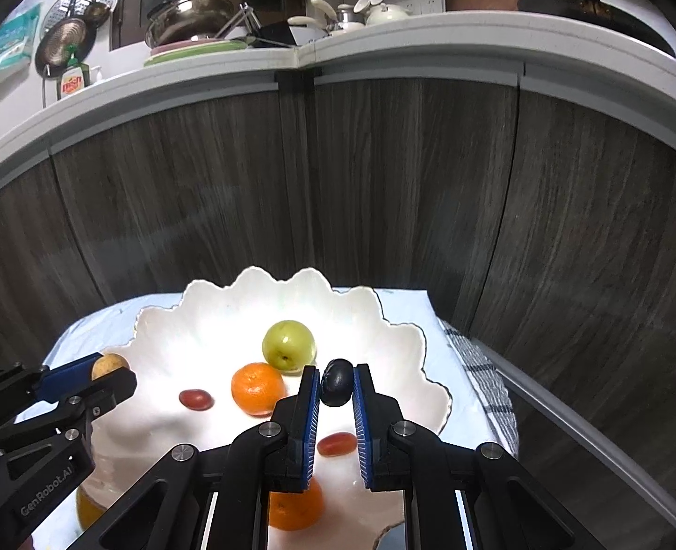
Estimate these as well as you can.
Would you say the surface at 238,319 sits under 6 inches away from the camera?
no

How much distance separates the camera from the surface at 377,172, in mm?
388 millimetres

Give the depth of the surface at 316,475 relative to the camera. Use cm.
17.3 centimetres

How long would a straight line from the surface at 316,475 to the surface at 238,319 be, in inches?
6.7 inches

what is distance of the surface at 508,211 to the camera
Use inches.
9.9 inches

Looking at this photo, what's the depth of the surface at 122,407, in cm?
17.7 centimetres

